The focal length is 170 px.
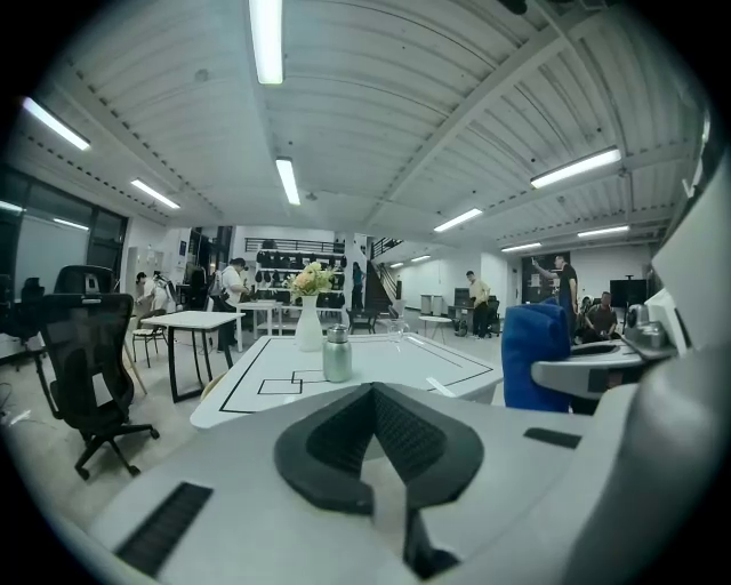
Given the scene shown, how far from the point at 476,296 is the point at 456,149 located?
3.02 m

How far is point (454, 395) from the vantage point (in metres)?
0.33

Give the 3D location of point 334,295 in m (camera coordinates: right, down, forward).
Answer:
(-0.748, -0.029, 3.742)

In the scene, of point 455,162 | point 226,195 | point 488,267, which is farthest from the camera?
point 488,267

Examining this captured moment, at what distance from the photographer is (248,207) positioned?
10.067ft

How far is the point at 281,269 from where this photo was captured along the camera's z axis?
11.198 ft

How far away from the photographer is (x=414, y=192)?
2677mm

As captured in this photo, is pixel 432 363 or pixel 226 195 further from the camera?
pixel 226 195

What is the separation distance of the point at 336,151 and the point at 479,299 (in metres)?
3.92

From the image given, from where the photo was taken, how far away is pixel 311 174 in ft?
7.53

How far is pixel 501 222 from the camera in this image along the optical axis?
3067 millimetres

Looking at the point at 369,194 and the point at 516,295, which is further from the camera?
the point at 516,295

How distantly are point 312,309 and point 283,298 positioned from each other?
129.57 inches

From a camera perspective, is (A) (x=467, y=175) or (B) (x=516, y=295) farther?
(B) (x=516, y=295)

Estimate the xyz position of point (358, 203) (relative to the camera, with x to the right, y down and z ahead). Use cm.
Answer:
(-20.1, -187.9, 322.8)

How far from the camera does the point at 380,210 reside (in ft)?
10.63

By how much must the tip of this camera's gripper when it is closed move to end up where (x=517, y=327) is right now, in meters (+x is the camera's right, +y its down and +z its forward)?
(0.138, -0.023, 0.026)

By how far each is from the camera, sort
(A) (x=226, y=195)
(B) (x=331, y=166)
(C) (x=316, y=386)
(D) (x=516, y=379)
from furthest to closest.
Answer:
(A) (x=226, y=195)
(B) (x=331, y=166)
(C) (x=316, y=386)
(D) (x=516, y=379)

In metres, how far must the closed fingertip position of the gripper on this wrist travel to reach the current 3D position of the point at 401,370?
0.41

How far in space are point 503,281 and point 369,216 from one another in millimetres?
4107

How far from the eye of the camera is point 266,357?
1.596 ft

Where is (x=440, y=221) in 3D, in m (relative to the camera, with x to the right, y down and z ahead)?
(1.659, -1.741, 3.600)

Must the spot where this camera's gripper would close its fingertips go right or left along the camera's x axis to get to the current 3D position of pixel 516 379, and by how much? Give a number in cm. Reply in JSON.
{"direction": "right", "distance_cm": 14.0}

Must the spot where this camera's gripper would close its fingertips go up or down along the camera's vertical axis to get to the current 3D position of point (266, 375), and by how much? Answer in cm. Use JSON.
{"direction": "down", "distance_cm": 14.7}

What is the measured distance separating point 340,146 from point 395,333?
235.4 cm

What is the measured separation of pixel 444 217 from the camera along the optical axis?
341.3 cm

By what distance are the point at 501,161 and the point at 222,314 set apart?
3.69m
